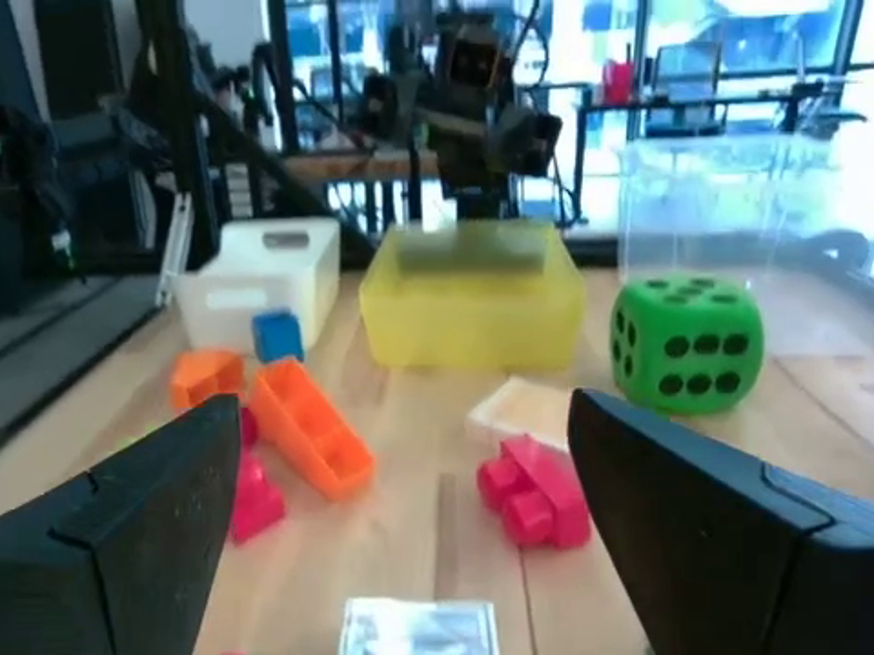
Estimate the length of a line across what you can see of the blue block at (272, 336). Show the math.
True size ≈ 3.6 cm
Opposite edges: (254, 338), (299, 335)
Size in the image = √((299 - 254)² + (338 - 335)²) = 45 px
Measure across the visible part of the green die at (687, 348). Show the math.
True size ≈ 10.3 cm
Opposite edges: (687, 275), (687, 413)
Size in the image = 413 - 275 = 138 px
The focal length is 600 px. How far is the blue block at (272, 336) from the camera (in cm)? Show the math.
Distance from the camera = focal length · true size / size in the image = 600 · 3.6 / 45 = 48.0 cm
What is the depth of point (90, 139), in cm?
79.8
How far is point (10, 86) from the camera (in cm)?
301.9
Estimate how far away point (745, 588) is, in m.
0.065
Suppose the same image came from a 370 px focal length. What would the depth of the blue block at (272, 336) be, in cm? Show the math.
Distance from the camera = focal length · true size / size in the image = 370 · 3.6 / 45 = 29.6 cm
